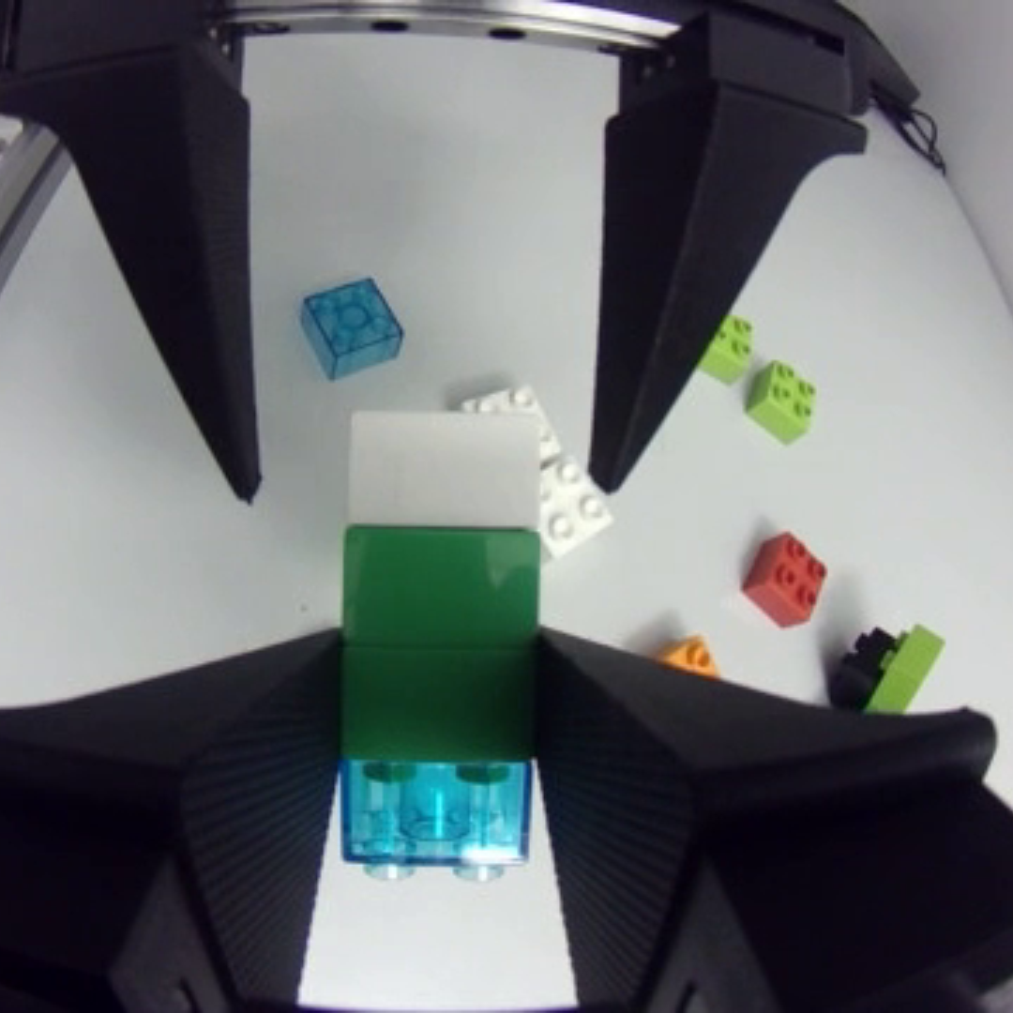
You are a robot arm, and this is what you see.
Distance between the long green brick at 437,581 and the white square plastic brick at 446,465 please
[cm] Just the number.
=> 1.9
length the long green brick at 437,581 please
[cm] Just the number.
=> 3.1
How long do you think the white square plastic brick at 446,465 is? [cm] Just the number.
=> 3.0
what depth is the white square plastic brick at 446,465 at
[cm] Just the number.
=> 10.3
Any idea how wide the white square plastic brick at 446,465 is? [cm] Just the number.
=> 1.8
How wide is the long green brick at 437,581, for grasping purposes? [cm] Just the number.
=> 1.8
